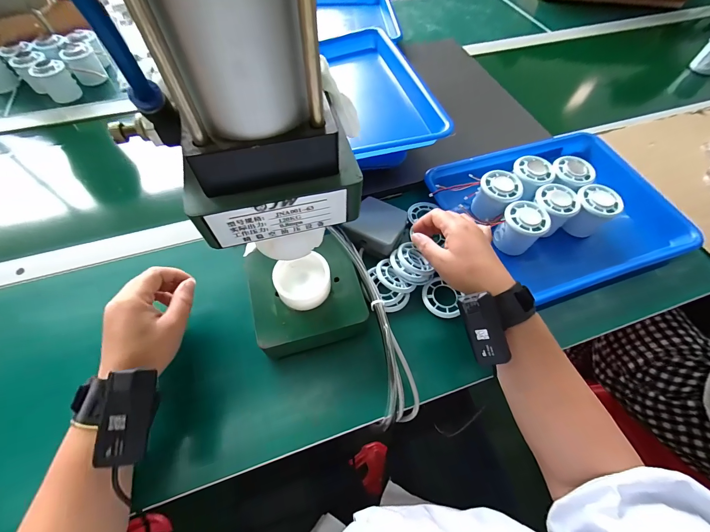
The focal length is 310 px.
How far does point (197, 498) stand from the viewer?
94.7 centimetres

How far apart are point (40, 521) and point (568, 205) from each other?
62.2cm

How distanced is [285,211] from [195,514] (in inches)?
46.36

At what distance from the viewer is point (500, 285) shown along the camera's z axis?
328 mm

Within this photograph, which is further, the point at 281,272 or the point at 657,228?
the point at 657,228

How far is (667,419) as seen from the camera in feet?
1.924

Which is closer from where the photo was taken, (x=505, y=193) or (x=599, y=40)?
(x=505, y=193)

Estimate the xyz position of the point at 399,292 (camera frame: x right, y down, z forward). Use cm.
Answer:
(5.7, 3.4, 39.1)

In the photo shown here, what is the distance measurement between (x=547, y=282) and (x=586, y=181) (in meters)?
0.154

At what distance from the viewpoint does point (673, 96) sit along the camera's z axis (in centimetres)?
76.7

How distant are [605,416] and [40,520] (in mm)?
498

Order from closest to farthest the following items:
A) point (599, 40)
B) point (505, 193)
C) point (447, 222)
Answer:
point (447, 222) → point (505, 193) → point (599, 40)

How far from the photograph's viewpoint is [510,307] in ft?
1.033

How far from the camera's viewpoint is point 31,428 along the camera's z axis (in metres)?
0.427

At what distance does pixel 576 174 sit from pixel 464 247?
262mm

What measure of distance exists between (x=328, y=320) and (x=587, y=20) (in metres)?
1.223

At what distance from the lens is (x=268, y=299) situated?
0.346m

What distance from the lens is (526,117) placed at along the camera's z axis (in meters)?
0.599

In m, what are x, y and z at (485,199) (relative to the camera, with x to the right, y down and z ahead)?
(0.188, -0.096, 0.442)

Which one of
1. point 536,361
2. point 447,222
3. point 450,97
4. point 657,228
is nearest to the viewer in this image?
point 536,361

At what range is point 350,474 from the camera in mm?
512

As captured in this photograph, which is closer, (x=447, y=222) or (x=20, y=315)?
(x=447, y=222)

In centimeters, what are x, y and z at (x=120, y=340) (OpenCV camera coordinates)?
(-21.0, 6.7, 27.6)
